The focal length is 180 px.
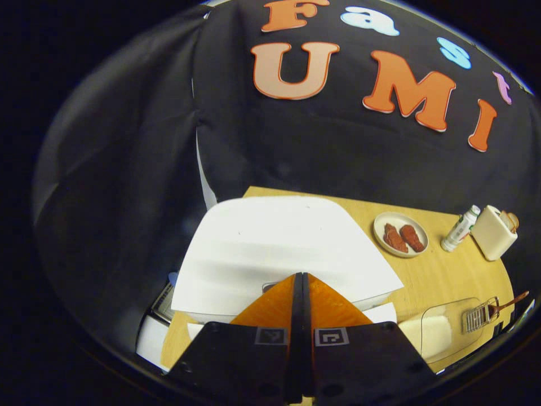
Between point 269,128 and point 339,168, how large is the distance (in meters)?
0.34

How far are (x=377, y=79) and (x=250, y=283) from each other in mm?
736

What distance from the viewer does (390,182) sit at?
0.63 metres

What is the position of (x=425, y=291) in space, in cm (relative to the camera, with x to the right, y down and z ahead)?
(40.6, 28.1, 29.5)

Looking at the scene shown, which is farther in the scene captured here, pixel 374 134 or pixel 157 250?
pixel 157 250

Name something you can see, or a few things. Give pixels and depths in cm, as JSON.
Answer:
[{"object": "white rice cooker", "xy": [273, 247], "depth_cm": 20.7}]

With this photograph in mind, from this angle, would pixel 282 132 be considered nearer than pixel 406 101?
No

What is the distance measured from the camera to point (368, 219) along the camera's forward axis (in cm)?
55.8

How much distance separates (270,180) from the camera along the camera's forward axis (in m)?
0.84

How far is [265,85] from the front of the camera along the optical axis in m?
0.58

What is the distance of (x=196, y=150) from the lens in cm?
81.8

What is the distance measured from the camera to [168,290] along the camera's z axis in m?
0.78

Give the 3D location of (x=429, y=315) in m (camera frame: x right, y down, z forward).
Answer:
(0.314, 0.275, 0.188)

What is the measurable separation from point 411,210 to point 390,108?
1.611 feet

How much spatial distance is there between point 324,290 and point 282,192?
0.64m

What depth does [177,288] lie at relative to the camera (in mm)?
150

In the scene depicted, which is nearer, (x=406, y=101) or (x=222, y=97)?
(x=406, y=101)

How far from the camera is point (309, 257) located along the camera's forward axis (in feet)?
0.63
